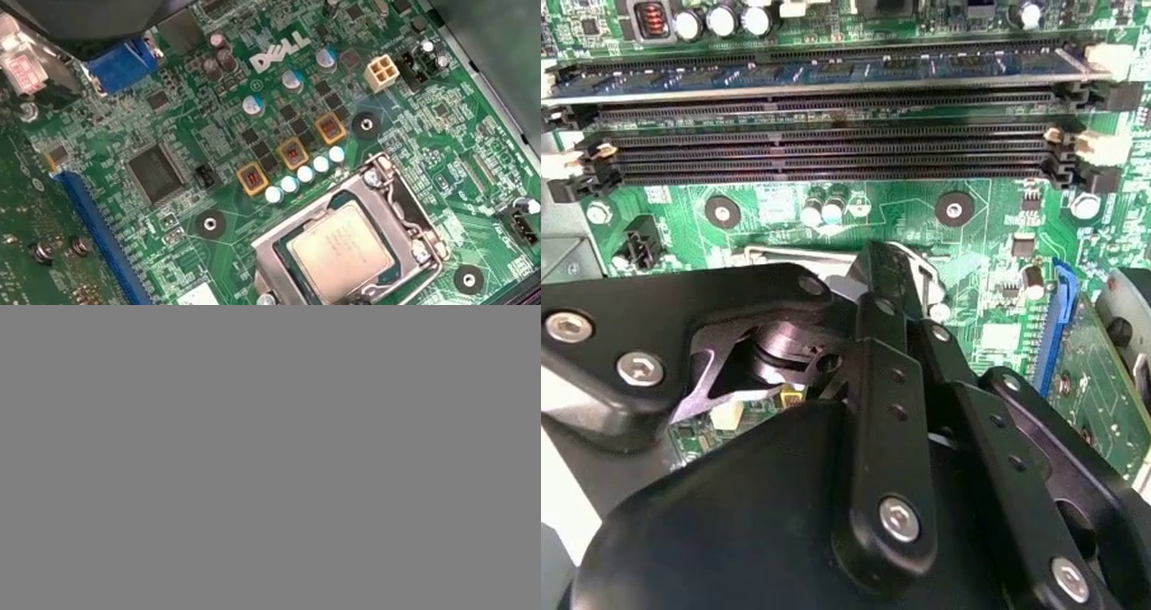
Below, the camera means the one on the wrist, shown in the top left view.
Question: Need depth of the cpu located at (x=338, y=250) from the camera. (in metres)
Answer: 0.173 m from the camera.

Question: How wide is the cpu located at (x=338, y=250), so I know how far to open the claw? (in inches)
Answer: Looks like 1.3 in.

